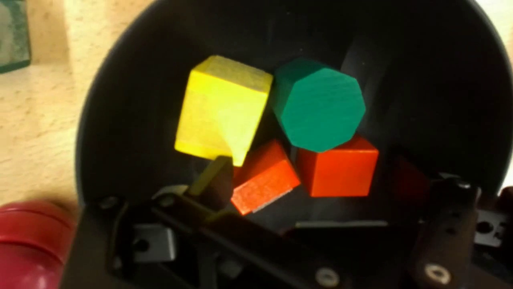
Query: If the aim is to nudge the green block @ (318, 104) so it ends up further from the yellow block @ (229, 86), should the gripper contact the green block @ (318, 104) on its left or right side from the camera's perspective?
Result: left
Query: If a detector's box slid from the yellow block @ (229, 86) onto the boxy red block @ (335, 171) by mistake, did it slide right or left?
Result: right
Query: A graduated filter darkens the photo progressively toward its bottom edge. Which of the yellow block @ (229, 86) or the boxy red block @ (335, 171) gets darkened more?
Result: the boxy red block
